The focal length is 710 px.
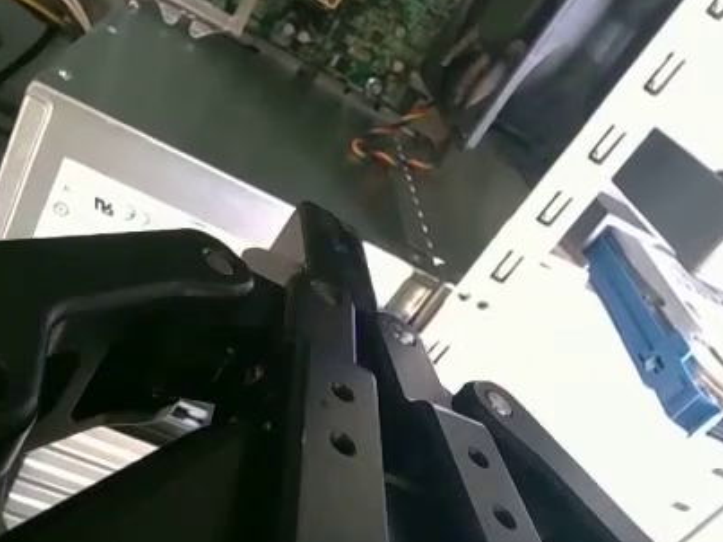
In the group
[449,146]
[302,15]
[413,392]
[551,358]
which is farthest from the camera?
[551,358]

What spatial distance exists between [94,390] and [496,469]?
5.5 centimetres

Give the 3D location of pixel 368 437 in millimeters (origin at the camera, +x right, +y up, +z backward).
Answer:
(1, -20, -85)

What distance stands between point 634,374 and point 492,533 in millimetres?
428

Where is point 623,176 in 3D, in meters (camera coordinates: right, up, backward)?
(0.118, 0.043, -0.333)

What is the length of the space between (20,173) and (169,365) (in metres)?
0.135

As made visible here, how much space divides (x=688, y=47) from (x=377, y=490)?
6.22 inches

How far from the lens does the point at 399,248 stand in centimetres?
23.8

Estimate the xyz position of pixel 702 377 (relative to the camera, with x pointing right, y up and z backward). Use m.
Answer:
(0.131, -0.041, -0.287)

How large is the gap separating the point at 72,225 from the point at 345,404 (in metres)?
0.159

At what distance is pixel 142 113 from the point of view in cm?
21.4

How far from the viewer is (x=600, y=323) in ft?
1.471

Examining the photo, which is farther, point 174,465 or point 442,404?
point 442,404

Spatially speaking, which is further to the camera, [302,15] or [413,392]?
[302,15]

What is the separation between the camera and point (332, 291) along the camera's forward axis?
4.62 inches

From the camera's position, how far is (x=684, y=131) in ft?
1.238

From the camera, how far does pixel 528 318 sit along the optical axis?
443 millimetres

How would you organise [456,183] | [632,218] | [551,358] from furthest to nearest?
[551,358]
[632,218]
[456,183]

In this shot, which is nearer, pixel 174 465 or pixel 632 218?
pixel 174 465

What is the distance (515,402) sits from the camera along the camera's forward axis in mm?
120

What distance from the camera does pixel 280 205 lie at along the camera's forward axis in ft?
0.717

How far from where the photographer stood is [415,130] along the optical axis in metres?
0.315

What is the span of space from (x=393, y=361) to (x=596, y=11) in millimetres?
133
